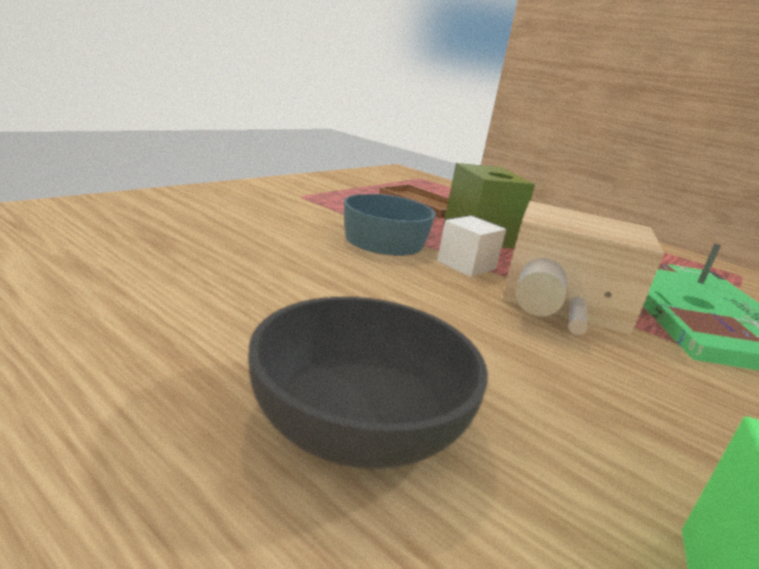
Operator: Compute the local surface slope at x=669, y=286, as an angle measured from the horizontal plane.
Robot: 0 degrees
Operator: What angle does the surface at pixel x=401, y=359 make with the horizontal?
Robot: 48 degrees
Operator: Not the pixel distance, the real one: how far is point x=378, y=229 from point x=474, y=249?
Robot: 7.8 centimeters
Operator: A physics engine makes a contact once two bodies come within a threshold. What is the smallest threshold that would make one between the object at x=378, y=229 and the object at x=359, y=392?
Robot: 15.0 centimeters
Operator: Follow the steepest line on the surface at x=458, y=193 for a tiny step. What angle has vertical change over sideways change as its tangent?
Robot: 90 degrees
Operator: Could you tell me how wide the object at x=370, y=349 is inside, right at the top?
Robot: 9.5 centimeters
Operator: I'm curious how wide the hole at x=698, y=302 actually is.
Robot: 2.3 centimeters
